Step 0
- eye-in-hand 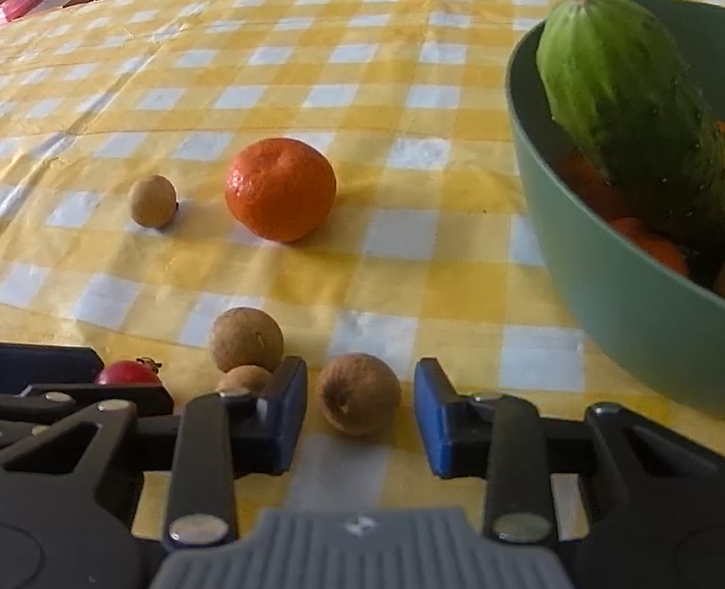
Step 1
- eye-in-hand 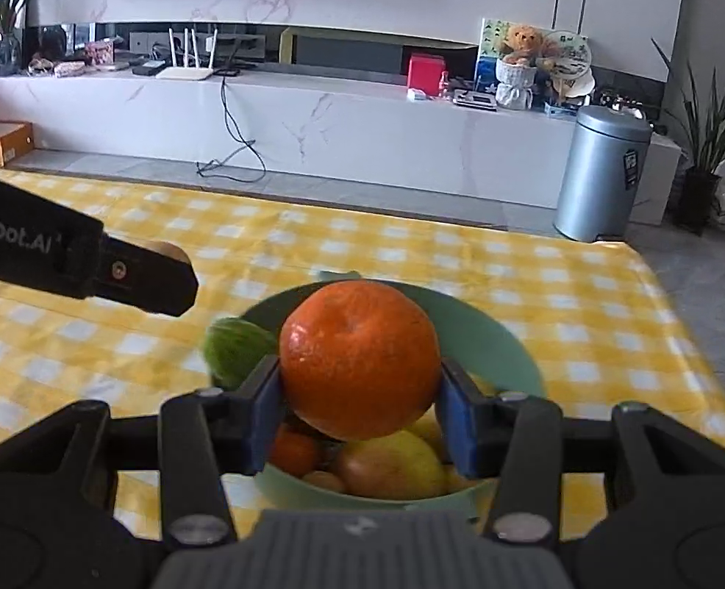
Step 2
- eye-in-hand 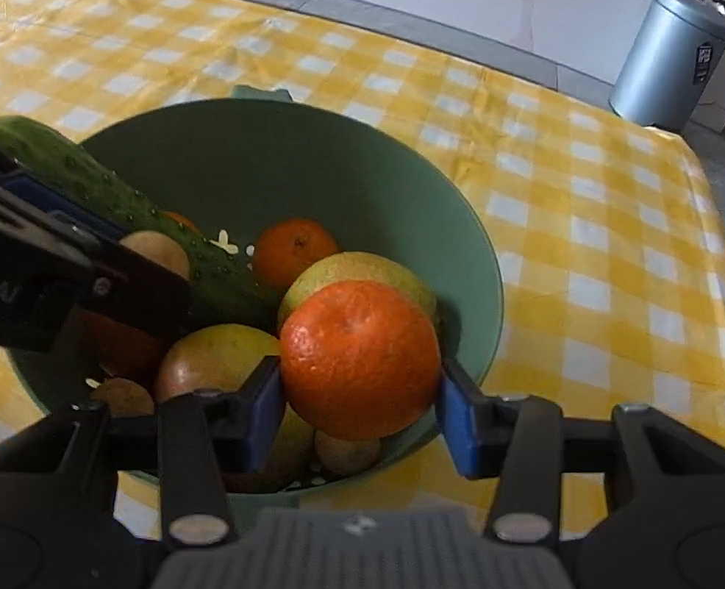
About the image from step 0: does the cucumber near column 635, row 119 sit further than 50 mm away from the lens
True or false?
true
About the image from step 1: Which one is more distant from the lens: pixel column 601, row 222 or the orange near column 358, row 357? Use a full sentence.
As for pixel column 601, row 222 and the orange near column 358, row 357, the farther away is pixel column 601, row 222.
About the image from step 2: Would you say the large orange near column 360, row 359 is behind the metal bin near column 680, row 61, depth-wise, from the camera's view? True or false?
false
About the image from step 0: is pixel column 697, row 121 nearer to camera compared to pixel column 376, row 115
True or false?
true
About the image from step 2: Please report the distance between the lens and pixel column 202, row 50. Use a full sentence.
Seen from the camera, pixel column 202, row 50 lies at a depth of 441 mm.
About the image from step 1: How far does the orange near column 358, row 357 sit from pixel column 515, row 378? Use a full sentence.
Going straight from pixel column 515, row 378 to the orange near column 358, row 357 covers 241 mm.
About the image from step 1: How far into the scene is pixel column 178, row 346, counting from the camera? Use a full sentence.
The distance from the camera to pixel column 178, row 346 is 443 mm.
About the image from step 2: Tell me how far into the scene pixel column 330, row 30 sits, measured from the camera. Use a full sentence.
Relative to the camera, pixel column 330, row 30 sits at a depth of 503 mm.
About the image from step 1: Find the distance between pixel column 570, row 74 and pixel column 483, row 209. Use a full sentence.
distance from pixel column 570, row 74 to pixel column 483, row 209 is roughly 602 mm
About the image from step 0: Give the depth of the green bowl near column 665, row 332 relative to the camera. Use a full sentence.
The green bowl near column 665, row 332 sits 123 mm from the camera.
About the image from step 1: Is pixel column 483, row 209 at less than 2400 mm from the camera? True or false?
true
